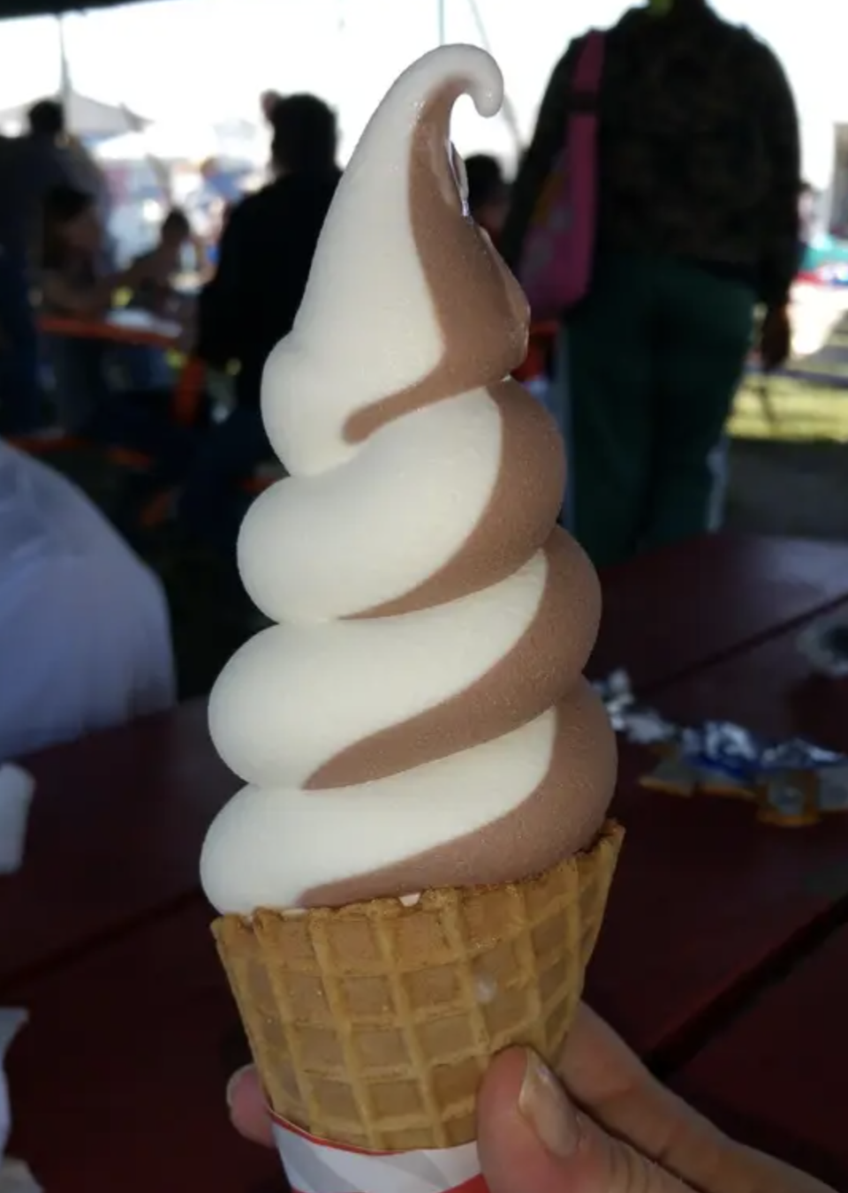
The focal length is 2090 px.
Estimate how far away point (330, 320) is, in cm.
35.6
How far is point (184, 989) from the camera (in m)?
0.40
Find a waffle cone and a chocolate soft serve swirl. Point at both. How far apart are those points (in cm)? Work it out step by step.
Waffle cone: at (412, 998), depth: about 34.4 cm
Chocolate soft serve swirl: at (411, 558), depth: about 34.8 cm
Gap in the image plane: about 7.2 cm
Depth gap = 34.8 - 34.4 = 0.4 cm
Distance = sqrt(gap in the image plane^2 + depth gap^2) = sqrt(7.2^2 + 0.4^2) = 7.2 cm
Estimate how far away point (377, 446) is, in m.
0.35
